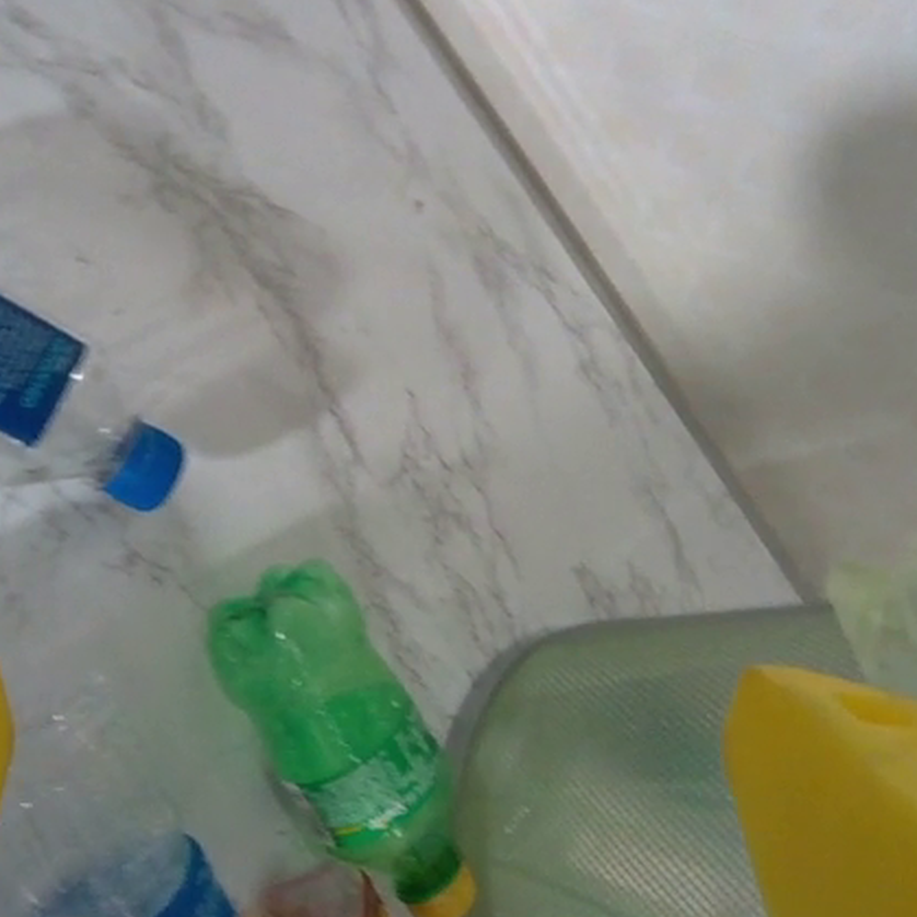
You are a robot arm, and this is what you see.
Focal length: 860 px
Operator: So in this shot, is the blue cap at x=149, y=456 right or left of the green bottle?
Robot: left
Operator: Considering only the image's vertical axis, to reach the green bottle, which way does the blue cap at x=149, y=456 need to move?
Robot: down
